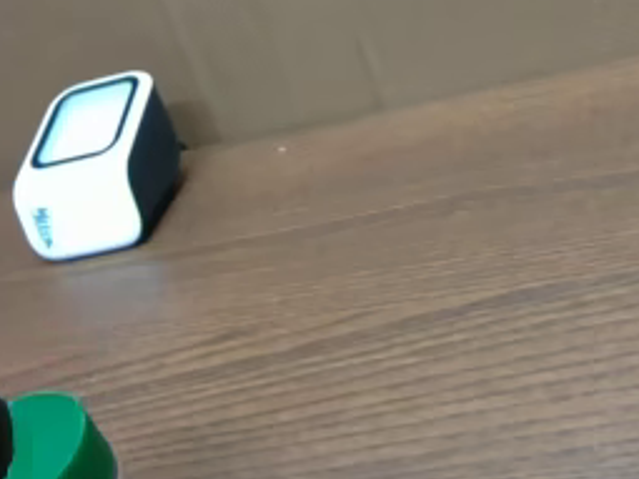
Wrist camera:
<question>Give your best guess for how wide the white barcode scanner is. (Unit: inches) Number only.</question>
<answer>4.8</answer>
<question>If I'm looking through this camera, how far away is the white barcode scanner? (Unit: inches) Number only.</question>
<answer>21.5</answer>
